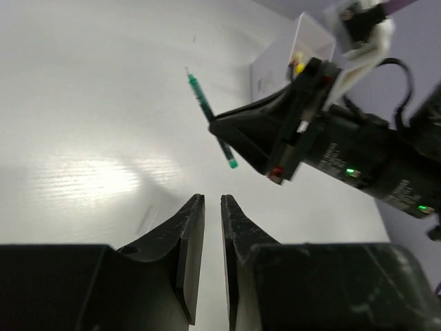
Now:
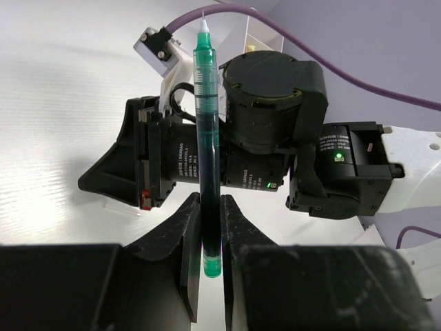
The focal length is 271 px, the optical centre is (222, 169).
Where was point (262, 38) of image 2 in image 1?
[312, 45]
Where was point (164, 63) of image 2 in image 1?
moved
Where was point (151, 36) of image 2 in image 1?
moved
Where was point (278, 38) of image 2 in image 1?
[329, 46]
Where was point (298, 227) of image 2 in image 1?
hidden
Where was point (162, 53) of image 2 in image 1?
moved
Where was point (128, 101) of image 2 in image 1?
moved
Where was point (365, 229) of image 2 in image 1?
hidden
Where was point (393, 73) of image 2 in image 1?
out of view
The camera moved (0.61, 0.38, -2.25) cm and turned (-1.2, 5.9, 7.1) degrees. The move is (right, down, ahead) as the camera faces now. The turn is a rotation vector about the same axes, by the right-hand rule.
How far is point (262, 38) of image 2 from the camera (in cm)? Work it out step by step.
In image 1: (312, 45)
Lens distortion: small
Corrected for the turn = (312, 45) rotated by (1.2, -5.9, -7.1) degrees = (267, 33)
Shift in x = 267 - 262 = 5 px, too small to triangulate
Depth: about 53.9 cm
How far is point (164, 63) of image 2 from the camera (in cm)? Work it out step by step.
In image 1: it moved, so can't triangulate
Depth: about 22.6 cm
